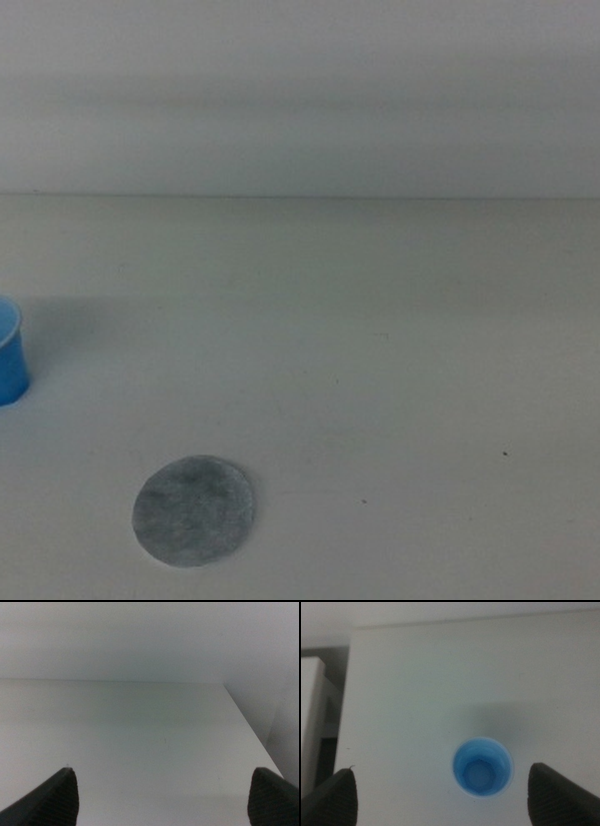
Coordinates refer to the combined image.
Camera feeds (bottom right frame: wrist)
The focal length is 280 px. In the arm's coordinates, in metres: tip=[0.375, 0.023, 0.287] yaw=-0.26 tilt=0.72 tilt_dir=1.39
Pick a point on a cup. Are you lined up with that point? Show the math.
Cup: at (482, 766)
Going straight down, the gripper lands at: (456, 803)
Error right in the picture ≈ 0.040 m
Error up in the picture ≈ 0.047 m
Picture right, in the arm's axes = (cos(yaw), sin(yaw)) = (cos(-0.26), sin(-0.26)) = (0.966, -0.257)
Picture up, in the arm's axes = (-sin(yaw), cos(yaw)) = (0.257, 0.966)
Move = error right * picture right + error up * picture up = 0.040 * (0.966, -0.257) + 0.047 * (0.257, 0.966) = (0.051, 0.035) m
Target = tip + move = (0.375, 0.023) + (0.051, 0.035) = (0.426, 0.058) m
Length of the move = sqrt(0.051^2 + 0.035^2) = 0.062 m
Lined up (within 0.02 m)? 0.062 >= 0.02, so no
